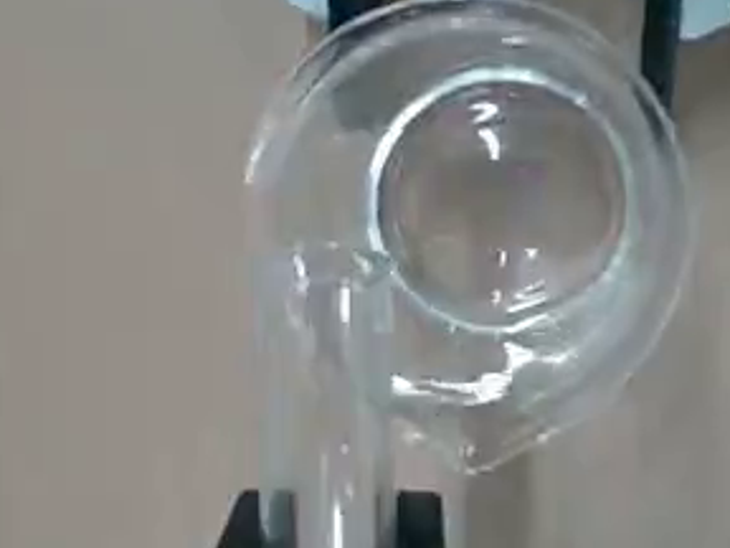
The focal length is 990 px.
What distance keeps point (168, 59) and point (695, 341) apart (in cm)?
16.3

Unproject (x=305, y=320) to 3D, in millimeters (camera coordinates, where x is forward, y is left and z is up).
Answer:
(153, 9, -7)

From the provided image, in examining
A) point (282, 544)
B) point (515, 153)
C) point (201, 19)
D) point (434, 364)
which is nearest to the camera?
point (282, 544)

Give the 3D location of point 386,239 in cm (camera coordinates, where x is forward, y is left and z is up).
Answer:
(25.5, -0.6, 0.9)

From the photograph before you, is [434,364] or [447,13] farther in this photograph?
[434,364]

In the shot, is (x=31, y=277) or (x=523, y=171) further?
(x=31, y=277)

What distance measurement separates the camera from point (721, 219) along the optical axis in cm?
25.1

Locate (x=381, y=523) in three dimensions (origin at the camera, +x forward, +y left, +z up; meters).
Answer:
(0.154, -0.003, -0.039)

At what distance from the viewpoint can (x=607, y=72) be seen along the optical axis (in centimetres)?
16.2

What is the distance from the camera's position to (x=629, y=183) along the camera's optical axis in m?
0.17

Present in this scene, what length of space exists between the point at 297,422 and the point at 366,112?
2.29 inches

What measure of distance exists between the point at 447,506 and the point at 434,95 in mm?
132

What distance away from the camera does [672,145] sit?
163 millimetres

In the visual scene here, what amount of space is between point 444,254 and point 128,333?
9.6cm

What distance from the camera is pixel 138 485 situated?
0.29 m

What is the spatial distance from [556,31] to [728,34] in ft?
0.35

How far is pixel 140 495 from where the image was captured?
0.956 feet

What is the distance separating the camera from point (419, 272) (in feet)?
0.84

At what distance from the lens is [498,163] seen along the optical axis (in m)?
0.25

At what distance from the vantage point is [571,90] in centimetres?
16.5

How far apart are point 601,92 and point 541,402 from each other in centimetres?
5.9

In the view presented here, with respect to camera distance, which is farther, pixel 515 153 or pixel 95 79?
pixel 95 79

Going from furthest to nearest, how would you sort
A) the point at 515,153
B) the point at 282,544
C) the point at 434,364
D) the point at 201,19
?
the point at 201,19
the point at 515,153
the point at 434,364
the point at 282,544
